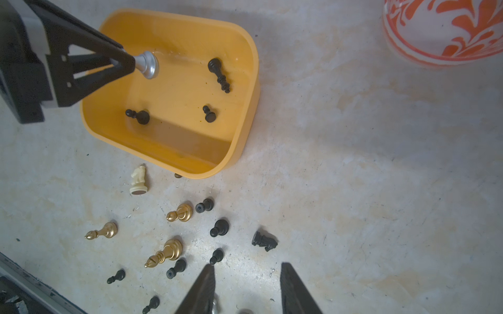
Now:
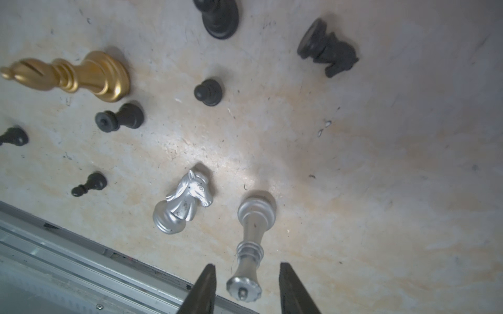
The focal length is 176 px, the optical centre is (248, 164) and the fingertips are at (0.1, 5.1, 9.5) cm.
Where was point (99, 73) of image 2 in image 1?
[171, 250]
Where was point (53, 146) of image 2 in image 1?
[136, 280]
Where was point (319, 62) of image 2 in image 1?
[261, 246]
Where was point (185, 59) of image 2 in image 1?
[207, 241]
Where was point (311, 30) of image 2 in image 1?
[254, 236]
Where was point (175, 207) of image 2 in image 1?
out of view
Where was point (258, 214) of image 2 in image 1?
out of view
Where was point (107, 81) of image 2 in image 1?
[174, 251]
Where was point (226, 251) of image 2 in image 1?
out of view
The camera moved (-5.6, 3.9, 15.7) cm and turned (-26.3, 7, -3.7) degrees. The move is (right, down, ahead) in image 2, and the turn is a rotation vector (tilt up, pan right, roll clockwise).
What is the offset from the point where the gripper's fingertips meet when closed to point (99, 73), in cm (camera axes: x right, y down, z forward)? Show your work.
In image 1: (171, 250)
Lens distortion: small, but non-square pixels can throw off triangulation
Estimated depth ≈ 10.9 cm
Right of the camera ≈ -9.3 cm
Down from the camera ≈ -5.3 cm
From the fingertips = (right, down, depth) − fingertips = (-9.3, -5.3, 10.9) − (0.1, 5.1, 9.5) = (-9.4, -10.4, 1.4) cm
Would the fingertips close on that exact spot? no
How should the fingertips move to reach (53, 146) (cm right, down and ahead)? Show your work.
In image 1: (136, 280)
Lens distortion: small
With the camera's turn undone = (136, 280) rotated by (26.3, -7, 3.7) degrees = (120, 184)
Shift in x = 120 − 53 = 67 px
Pixels from centre = 120 − 248 = -128 px
Depth = (focal length × move right − pixels from centre × move ahead) ÷ shift = (176 × (-5.6) − (-128) × 15.7) ÷ 67 = (-985.6 − (-2009.6)) ÷ 67 = 1024 ÷ 67 = 15.3 cm
Right of the camera = (x − centre x) × depth ÷ focal length = (53 − 248) × 15.3 ÷ 176 = -17.0 cm
Down from the camera = (y − centre y) × depth ÷ focal length = (146 − 164) × 15.3 ÷ 176 = -1.6 cm
From the fingertips = (right, down, depth) − fingertips = (-17.0, -1.6, 15.3) − (0.1, 5.1, 9.5) = (-17.1, -6.7, 5.8) cm
Would the fingertips close on that exact spot? no
